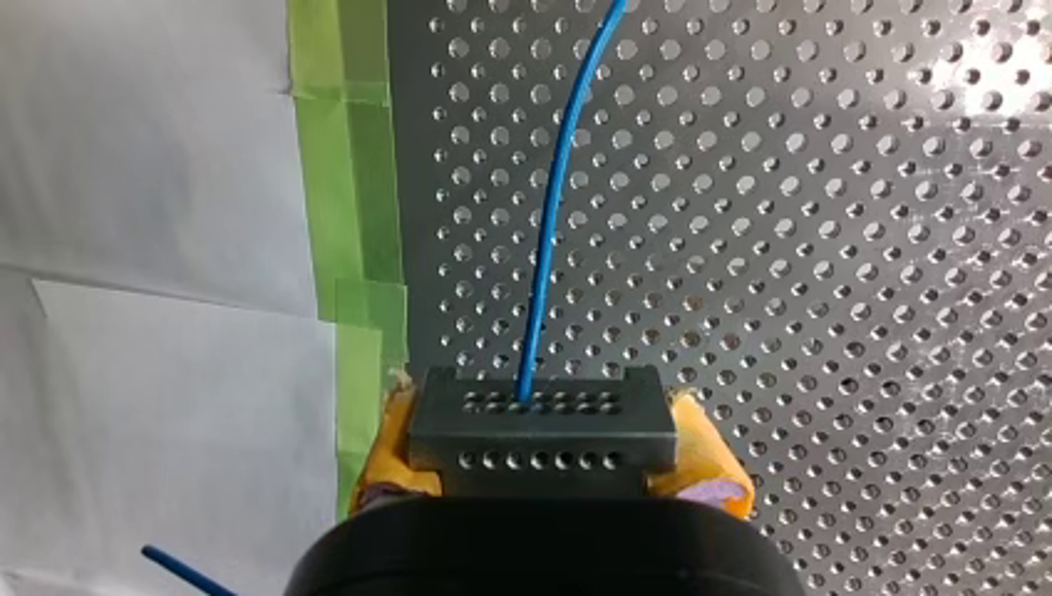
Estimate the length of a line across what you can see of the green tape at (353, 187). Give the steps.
True size ≈ 4.9 cm
Edges: (313, 259), (400, 253)
Size in pixels = √((400 − 313)² + (259 − 253)²) = 87 px
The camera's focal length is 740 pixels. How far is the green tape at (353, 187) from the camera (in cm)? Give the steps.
Distance from the camera = focal length × true size ÷ size in pixels = 740 × 4.9 ÷ 87 = 41.7 cm
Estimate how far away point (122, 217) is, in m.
0.423
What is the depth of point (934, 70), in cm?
32.9
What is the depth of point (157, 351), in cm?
45.0
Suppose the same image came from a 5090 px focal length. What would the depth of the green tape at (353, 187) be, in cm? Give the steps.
Distance from the camera = focal length × true size ÷ size in pixels = 5090 × 4.9 ÷ 87 = 286.7 cm
